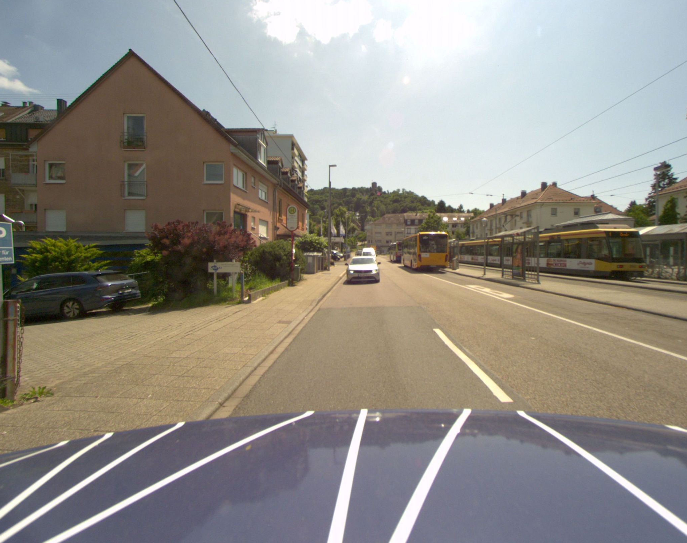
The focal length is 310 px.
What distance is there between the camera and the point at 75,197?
723 inches

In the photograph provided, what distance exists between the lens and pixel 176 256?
1037 centimetres

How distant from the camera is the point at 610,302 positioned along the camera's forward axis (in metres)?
8.47

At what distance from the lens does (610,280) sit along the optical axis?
14758mm

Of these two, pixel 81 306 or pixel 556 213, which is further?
pixel 556 213

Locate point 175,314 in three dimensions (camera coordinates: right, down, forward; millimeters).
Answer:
(-4846, 1233, 9303)

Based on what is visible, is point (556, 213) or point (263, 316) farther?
point (556, 213)

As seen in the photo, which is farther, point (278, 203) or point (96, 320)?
point (278, 203)

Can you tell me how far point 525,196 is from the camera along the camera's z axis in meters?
59.1

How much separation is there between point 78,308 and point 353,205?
26.0 meters

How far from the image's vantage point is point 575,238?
21.2 m

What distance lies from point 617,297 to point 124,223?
23.4m

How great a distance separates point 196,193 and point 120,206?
4391 millimetres

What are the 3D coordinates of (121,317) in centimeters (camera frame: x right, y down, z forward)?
(-684, 140, 1008)

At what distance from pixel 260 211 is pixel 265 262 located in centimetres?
979

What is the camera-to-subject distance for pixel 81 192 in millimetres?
18312

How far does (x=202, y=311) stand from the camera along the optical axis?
30.7 feet

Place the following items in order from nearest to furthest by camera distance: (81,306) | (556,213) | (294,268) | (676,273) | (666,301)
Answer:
(666,301) < (81,306) < (294,268) < (676,273) < (556,213)

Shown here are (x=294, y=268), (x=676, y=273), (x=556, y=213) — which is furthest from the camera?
(x=556, y=213)

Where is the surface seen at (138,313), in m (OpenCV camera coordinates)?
(-6.73, 1.36, 10.68)

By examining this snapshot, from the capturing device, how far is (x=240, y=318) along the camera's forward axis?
310 inches

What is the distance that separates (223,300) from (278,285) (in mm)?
3214

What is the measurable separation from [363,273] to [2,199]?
121 ft
